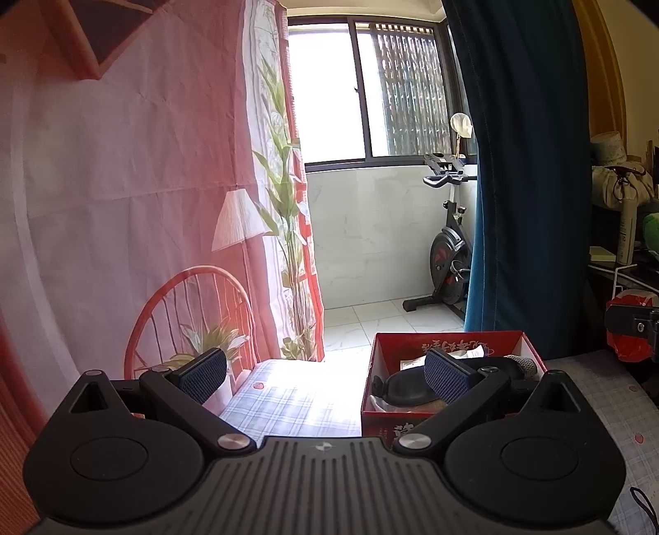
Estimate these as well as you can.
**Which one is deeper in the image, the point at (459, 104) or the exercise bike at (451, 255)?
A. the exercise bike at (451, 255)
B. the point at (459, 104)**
B. the point at (459, 104)

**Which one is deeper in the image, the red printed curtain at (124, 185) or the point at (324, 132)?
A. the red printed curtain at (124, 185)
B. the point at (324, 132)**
B. the point at (324, 132)

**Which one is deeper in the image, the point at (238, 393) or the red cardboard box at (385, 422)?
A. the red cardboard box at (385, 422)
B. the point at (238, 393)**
B. the point at (238, 393)

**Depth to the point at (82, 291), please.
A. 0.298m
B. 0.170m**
A. 0.298m

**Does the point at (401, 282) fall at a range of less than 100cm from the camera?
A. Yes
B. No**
B. No

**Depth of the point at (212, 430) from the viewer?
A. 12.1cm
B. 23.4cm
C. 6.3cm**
C. 6.3cm

